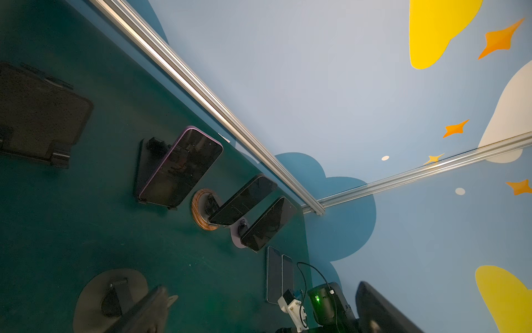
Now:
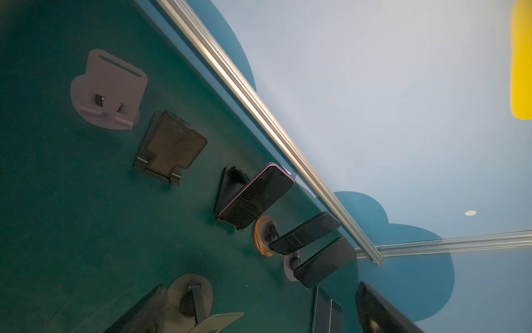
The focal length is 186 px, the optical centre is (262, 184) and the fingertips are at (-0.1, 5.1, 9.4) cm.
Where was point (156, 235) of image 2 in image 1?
[47, 235]
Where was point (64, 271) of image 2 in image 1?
out of view
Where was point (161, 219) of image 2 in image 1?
[52, 215]
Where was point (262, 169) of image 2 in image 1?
[180, 135]
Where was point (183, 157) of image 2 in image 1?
[63, 128]
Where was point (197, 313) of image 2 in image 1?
[123, 310]
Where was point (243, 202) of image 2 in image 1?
[167, 177]
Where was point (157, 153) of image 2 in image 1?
[13, 125]
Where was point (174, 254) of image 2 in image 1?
[81, 253]
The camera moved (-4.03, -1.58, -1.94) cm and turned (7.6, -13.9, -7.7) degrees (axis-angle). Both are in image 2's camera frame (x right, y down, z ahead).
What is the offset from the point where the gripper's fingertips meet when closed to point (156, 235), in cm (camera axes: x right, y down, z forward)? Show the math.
In image 1: (47, 235)
Lens distortion: small
With the camera's turn undone = (47, 235) rotated by (-7.6, 13.9, 7.7) degrees = (121, 227)
Disparity in x = 121 - 156 = -35 px
Pixels from centre = 121 - 262 = -141 px
Depth = (focal length * move right - pixels from centre * move ahead) / disparity = (186 * (-4.03) - (-141) * (-1.94)) / (-35) = (-749.58 - 273.54) / (-35) = -1023.12 / (-35) = 29.2 cm
Right of the camera ≈ -16.5 cm
Down from the camera ≈ 7.3 cm
Offset = (right, down, depth) - fingertips = (-16.5, 7.3, 29.2) - (-0.1, 5.1, 9.4) = (-16.4, 2.2, 19.8) cm
Between the fingers? no
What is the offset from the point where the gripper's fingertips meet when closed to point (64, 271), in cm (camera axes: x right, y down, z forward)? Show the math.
In image 1: out of view, so can't triangulate
Estimated depth ≈ 20.9 cm
Right of the camera ≈ -22.4 cm
Down from the camera ≈ 9.0 cm
Offset = (right, down, depth) - fingertips = (-22.4, 9.0, 20.9) - (-0.1, 5.1, 9.4) = (-22.3, 3.9, 11.5) cm
Between the fingers? no
